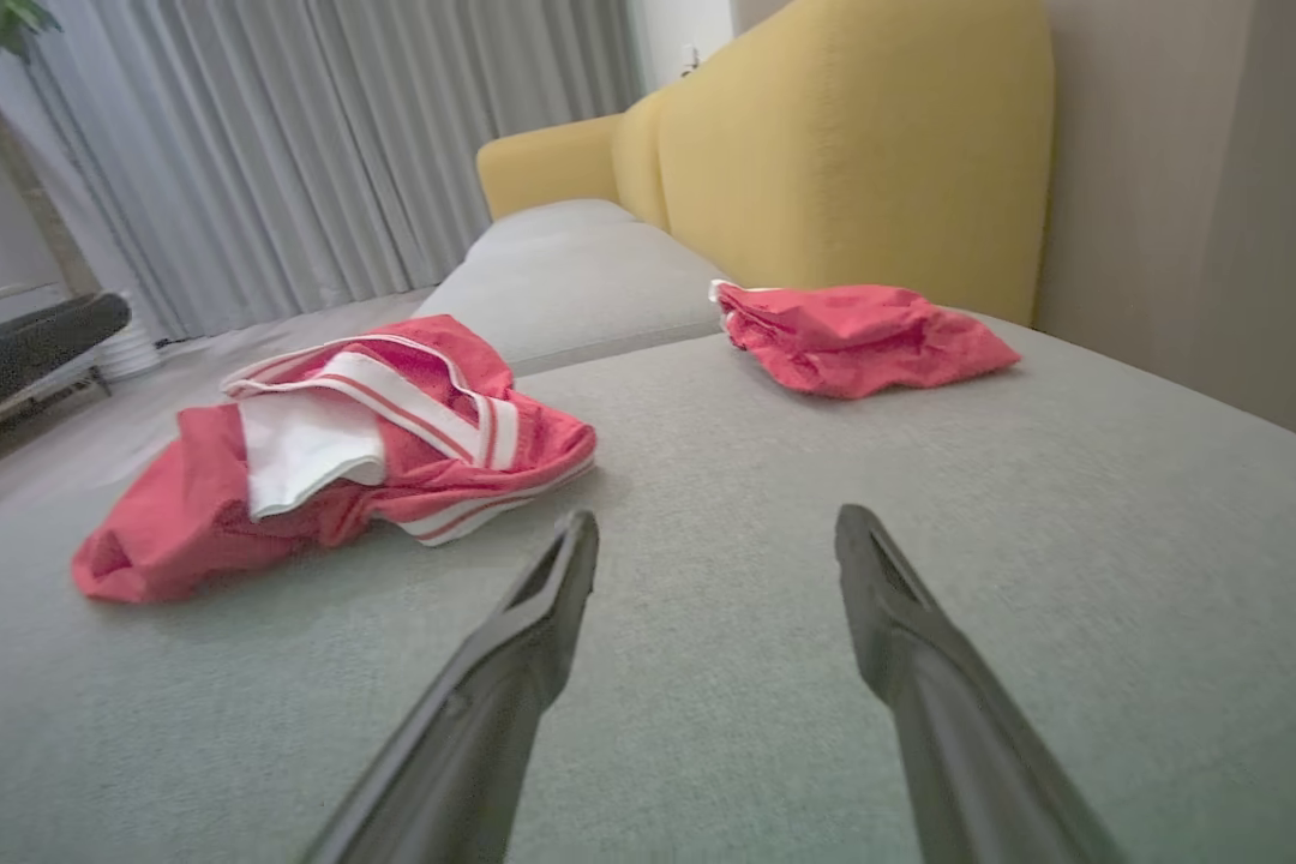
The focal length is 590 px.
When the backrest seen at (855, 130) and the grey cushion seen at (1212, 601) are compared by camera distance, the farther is the backrest.
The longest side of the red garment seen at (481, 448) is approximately 211 mm.
